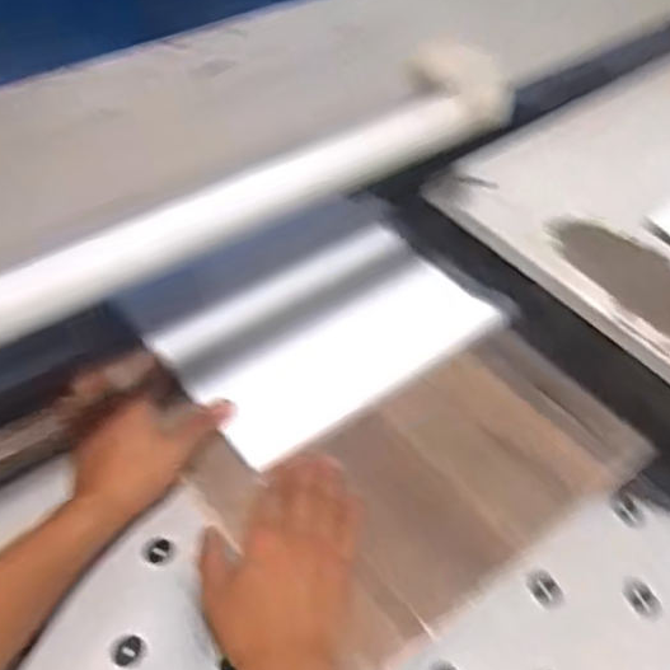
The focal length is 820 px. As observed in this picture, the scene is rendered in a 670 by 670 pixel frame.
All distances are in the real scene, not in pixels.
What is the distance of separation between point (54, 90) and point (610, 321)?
433mm

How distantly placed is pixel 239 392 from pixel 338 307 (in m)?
0.129

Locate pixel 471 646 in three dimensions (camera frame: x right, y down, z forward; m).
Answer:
(0.094, 0.210, 0.578)

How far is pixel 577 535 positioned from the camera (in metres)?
0.631

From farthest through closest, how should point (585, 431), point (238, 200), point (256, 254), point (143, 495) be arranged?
point (256, 254)
point (585, 431)
point (143, 495)
point (238, 200)

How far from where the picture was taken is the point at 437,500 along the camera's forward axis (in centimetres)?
64.3

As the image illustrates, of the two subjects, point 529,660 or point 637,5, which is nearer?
point 529,660

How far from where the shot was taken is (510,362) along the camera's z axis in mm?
739

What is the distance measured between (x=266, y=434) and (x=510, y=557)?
214 millimetres

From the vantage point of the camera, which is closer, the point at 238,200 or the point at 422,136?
the point at 238,200

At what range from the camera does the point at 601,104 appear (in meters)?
0.788

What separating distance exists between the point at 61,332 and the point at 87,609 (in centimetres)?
23.0

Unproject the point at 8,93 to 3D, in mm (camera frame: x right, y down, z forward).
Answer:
(-177, -132, 447)

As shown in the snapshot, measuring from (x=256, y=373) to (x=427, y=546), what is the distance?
20.8 cm

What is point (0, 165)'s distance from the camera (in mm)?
478

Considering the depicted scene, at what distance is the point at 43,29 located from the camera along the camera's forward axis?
0.755 meters

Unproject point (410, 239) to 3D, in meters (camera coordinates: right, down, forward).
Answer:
(0.079, -0.100, 0.843)

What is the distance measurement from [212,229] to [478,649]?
13.19 inches

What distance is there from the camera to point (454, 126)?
566mm

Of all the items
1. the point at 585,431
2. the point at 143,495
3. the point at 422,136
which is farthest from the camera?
the point at 585,431

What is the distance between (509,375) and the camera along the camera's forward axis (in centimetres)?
73.1

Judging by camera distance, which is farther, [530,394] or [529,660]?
[530,394]

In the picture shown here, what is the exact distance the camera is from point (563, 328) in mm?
936
